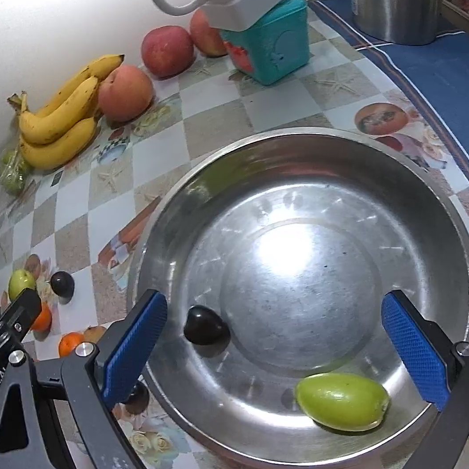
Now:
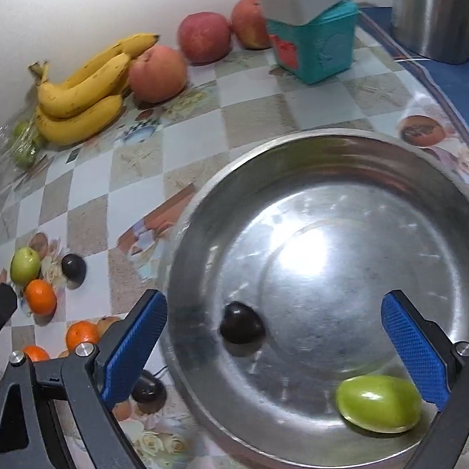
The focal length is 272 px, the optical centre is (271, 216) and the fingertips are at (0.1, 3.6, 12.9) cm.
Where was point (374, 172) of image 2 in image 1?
[328, 168]
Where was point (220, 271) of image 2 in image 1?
[185, 278]
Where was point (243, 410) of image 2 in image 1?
[213, 409]
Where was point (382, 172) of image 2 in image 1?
[336, 167]
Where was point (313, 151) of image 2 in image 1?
[264, 154]
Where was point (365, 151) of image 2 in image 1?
[316, 148]
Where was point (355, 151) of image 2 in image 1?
[306, 150]
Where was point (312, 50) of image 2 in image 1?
[262, 52]
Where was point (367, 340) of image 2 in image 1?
[328, 338]
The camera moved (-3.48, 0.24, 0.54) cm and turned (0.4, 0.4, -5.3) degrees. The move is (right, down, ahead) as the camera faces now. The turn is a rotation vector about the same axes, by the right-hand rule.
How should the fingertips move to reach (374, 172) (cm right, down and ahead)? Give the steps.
Same point in image 1: (328, 168)
Lens distortion: too large to triangulate
Estimated depth ≈ 20.1 cm
Right of the camera ≈ 8.0 cm
Down from the camera ≈ -3.5 cm
Offset = (right, down, depth) - fingertips = (8.0, -3.5, 20.1) - (0.1, 3.6, 12.9) = (7.9, -7.1, 7.2) cm
Between the fingers? no
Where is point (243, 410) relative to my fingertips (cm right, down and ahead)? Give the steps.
Same point in image 1: (213, 409)
Lens distortion: too large to triangulate
Estimated depth ≈ 14.3 cm
Right of the camera ≈ -1.8 cm
Down from the camera ≈ 12.6 cm
Offset = (right, down, depth) - fingertips = (-1.8, 12.6, 14.3) - (0.1, 3.6, 12.9) = (-1.9, 9.0, 1.4) cm
Between the fingers? no
